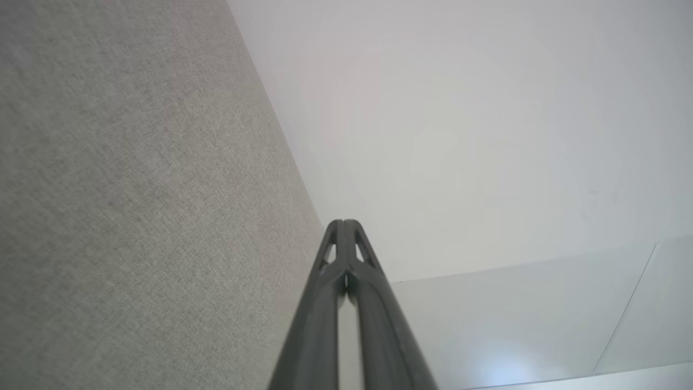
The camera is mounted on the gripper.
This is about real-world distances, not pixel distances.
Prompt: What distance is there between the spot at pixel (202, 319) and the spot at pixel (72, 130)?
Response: About 13.1 cm

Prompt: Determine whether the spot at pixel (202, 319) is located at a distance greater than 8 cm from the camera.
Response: Yes

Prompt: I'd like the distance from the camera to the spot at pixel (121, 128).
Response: About 14.4 cm

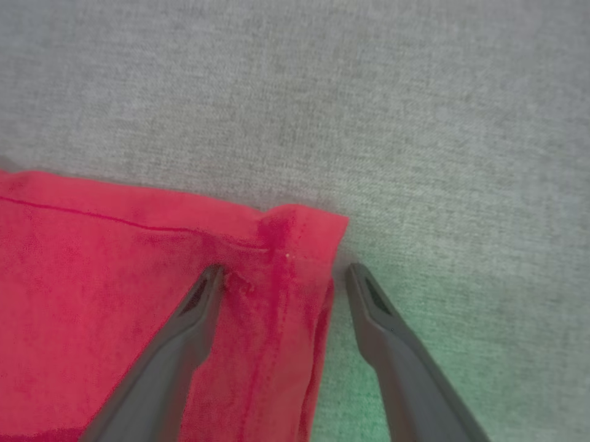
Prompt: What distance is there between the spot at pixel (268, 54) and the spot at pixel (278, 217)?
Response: About 6.0 cm

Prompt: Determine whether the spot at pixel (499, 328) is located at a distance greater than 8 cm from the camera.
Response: Yes

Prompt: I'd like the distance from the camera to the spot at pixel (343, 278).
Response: About 10.0 cm

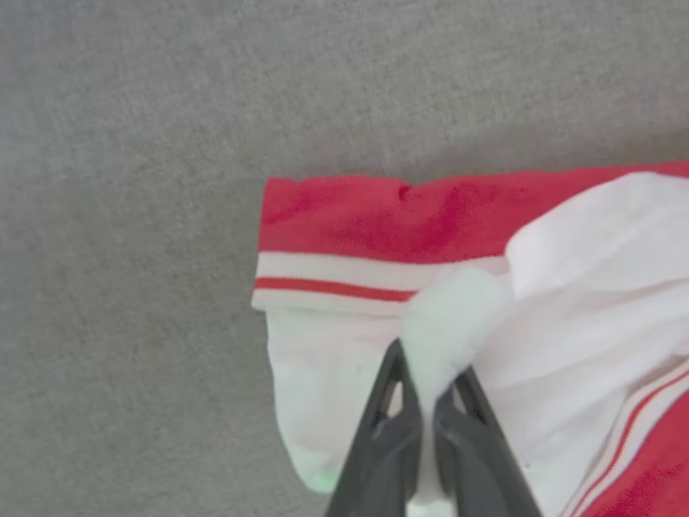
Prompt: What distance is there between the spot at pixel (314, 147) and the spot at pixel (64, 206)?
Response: About 10.1 cm

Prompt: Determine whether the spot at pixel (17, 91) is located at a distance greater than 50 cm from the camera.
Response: No

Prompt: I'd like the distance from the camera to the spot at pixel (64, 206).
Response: About 20.8 cm

